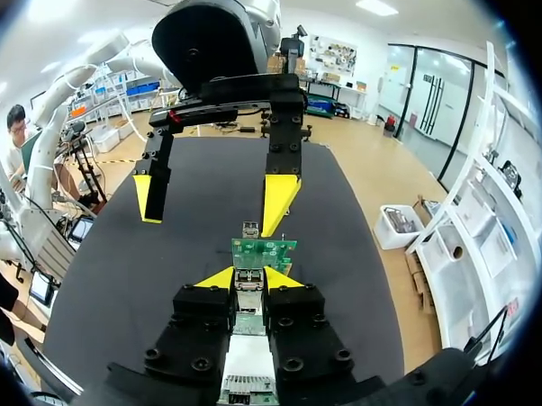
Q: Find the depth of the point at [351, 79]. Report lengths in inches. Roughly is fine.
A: The camera is 129in from the point at [351, 79].
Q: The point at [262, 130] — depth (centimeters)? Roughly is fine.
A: That's 254cm.
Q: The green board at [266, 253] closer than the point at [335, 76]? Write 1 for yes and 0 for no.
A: 1
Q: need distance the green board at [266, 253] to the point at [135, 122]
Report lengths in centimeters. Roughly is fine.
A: Estimated: 404cm.
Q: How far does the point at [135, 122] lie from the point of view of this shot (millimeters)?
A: 2799mm, roughly.
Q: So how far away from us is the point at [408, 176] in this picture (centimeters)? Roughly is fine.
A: It's about 214cm away.
